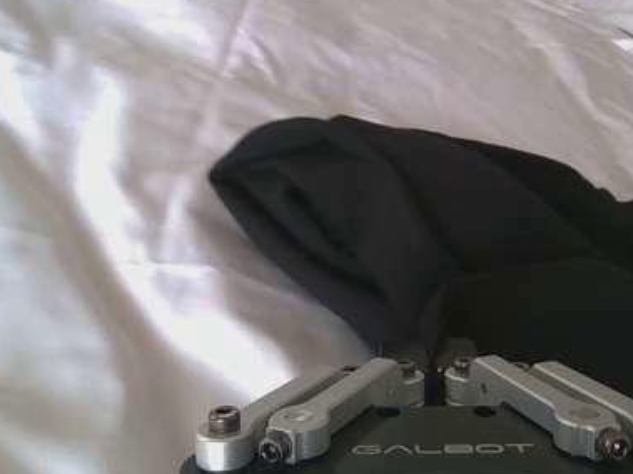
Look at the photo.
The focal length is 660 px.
### distance from camera to the point at (129, 259) in mm? Leave out the unit.
275

### From where this photo was taken, how far away is the point at (89, 141) in mm? Leave out the unit.
331

### What's the camera's distance to the point at (104, 346) in mm? Leave out the unit.
235

### From this vantage point, how far off is the point at (470, 34) in mm? Leave out the unit.
803

